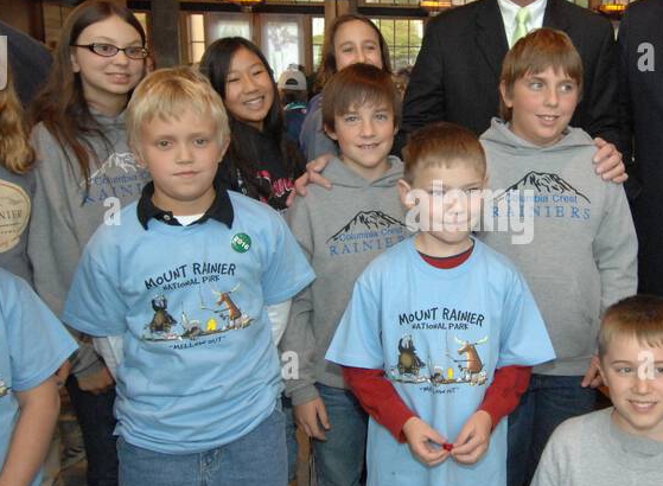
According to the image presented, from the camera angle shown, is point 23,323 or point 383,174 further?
point 383,174

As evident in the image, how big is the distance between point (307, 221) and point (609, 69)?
1.21 m

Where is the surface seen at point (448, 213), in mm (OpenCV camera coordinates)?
(312, -76, 2021)

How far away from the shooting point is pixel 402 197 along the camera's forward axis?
220 cm

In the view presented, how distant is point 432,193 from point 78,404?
1308 mm

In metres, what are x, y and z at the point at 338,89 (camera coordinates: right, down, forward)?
(0.03, -0.48, 2.50)

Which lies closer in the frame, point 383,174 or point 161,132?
point 161,132

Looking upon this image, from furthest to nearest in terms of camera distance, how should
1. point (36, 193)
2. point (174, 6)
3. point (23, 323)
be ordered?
point (174, 6), point (36, 193), point (23, 323)

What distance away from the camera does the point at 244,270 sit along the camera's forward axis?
85.3 inches

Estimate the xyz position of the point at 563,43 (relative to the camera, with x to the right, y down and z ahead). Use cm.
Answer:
(70, -61, 229)

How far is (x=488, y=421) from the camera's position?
6.47 ft

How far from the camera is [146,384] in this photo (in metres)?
2.14

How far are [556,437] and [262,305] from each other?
89 cm

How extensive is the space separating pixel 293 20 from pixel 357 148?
16.7m

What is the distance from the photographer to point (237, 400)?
7.09 ft

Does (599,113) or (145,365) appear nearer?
(145,365)

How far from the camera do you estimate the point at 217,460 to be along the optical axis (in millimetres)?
2171

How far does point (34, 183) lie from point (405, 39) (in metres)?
16.6

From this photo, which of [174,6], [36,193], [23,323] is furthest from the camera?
[174,6]

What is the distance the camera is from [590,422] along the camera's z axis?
6.14 ft

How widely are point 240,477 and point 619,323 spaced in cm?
111

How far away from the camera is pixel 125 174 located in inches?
99.1

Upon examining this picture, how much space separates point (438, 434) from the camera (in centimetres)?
198
